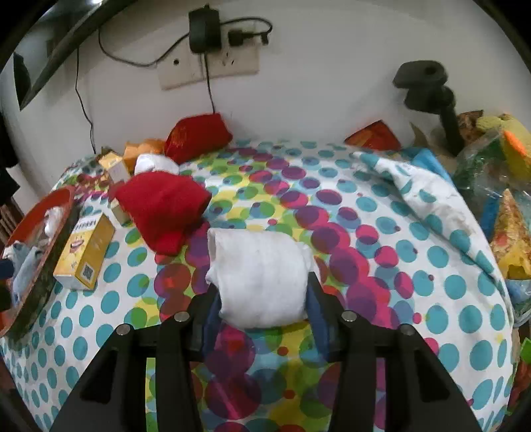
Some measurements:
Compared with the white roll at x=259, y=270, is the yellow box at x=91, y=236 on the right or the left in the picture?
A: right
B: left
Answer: B
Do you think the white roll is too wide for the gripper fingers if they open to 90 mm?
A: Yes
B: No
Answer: B
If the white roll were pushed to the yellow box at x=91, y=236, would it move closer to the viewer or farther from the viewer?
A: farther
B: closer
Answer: A
